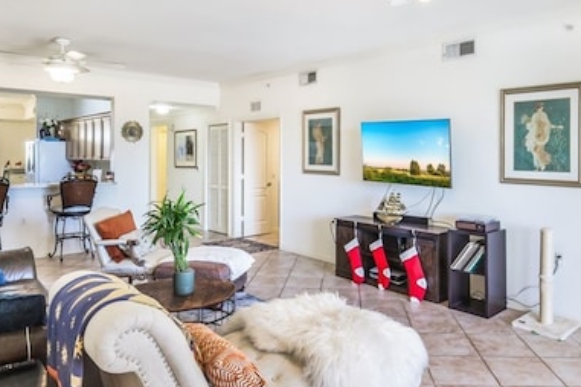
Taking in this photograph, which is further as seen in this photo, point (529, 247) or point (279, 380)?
point (529, 247)

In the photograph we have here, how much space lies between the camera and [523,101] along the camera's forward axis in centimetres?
375

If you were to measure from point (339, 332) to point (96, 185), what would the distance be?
5.28 metres

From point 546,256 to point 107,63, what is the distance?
5.50m

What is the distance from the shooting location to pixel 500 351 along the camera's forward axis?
10.5 ft

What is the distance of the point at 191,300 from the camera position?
10.3 ft

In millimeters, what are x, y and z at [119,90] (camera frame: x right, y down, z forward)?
(-2425, -1506, 6683)

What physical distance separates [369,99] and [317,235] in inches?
75.5

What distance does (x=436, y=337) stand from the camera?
3.48m

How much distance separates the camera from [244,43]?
480cm

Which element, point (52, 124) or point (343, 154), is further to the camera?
point (52, 124)

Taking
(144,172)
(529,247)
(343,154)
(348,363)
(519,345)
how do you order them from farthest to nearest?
(144,172), (343,154), (529,247), (519,345), (348,363)

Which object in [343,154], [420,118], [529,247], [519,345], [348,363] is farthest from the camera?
[343,154]

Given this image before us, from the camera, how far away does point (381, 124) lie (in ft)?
15.6

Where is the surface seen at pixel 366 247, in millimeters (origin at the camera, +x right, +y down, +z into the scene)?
(827, 560, 4842)

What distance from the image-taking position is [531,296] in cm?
390

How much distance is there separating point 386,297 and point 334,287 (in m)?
0.62

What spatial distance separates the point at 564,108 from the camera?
138 inches

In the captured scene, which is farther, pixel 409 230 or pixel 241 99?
pixel 241 99

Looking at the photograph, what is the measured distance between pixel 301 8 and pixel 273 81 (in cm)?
292

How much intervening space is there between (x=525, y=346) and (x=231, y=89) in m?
5.67

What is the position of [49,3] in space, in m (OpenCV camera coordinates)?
(-1.88, -1.51, 3.65)

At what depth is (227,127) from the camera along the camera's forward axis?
7.58 m
